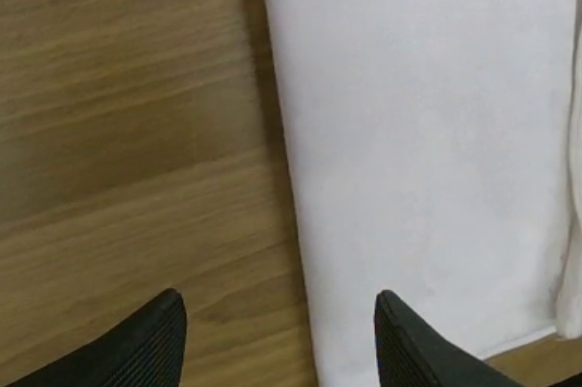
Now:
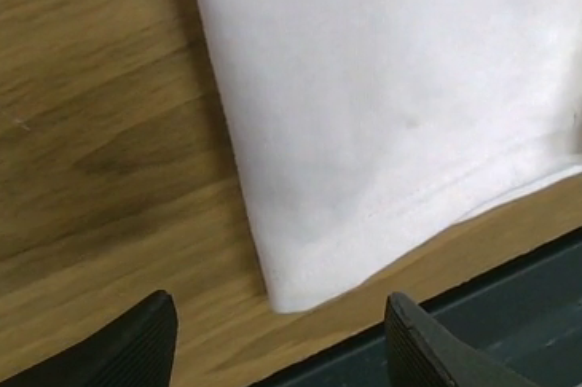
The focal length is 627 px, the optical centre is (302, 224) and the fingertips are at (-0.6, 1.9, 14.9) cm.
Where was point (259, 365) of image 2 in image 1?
out of view
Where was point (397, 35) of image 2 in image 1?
[420, 233]
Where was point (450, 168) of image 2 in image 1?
[459, 323]
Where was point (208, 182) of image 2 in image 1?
[280, 329]
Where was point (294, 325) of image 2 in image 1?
out of view
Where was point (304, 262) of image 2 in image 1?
[350, 383]
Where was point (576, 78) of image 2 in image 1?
[547, 264]
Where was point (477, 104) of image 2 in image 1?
[478, 279]
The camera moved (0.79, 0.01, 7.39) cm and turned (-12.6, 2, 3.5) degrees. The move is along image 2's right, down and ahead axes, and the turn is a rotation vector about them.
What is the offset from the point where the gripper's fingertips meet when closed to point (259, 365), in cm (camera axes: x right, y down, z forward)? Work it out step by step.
Same point in image 1: out of view, so can't triangulate
Depth ≈ 22.1 cm
Right of the camera = (x - centre x) * depth / focal length = (259 - 302) * 22.1 / 627 = -1.5 cm
Down from the camera = (y - centre y) * depth / focal length = (365 - 224) * 22.1 / 627 = 5.0 cm
From the fingertips = (right, down, depth) - fingertips = (-1.5, 5.0, 22.1) - (-0.6, 1.9, 14.9) = (-0.9, 3.1, 7.2) cm
Would closing now pinch that exact spot? no
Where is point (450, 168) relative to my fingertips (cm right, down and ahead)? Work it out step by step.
Same point in image 1: (459, 323)
Lens distortion: too large to triangulate
Depth ≈ 19.0 cm
Right of the camera = (x - centre x) * depth / focal length = (450 - 302) * 19.0 / 627 = 4.5 cm
Down from the camera = (y - centre y) * depth / focal length = (168 - 224) * 19.0 / 627 = -1.7 cm
From the fingertips = (right, down, depth) - fingertips = (4.5, -1.7, 19.0) - (-0.6, 1.9, 14.9) = (5.1, -3.6, 4.1) cm
Would closing now pinch that exact spot? no
